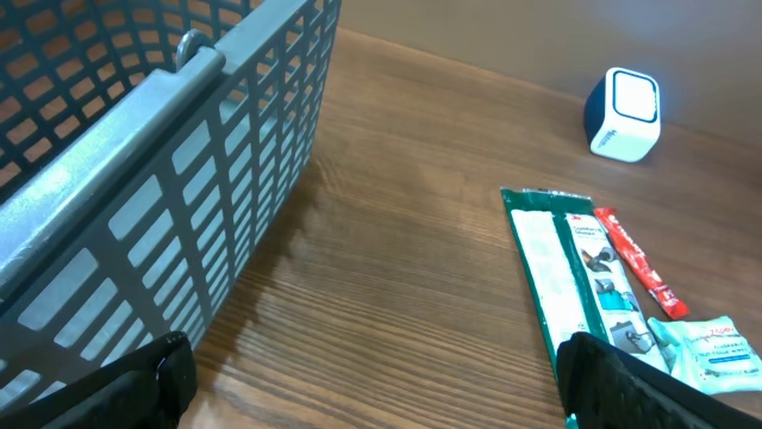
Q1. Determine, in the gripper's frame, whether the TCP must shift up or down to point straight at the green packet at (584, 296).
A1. down

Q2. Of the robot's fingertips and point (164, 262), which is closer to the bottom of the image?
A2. the robot's fingertips

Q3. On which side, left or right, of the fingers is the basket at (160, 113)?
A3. left

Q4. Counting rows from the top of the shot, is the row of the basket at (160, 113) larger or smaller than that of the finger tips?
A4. smaller

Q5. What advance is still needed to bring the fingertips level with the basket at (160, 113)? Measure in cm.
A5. 6

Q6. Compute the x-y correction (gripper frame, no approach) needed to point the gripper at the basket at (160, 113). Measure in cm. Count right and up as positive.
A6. (-8, 5)

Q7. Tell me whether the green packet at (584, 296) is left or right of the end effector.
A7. right

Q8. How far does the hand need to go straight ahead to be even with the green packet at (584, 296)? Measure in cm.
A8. 28

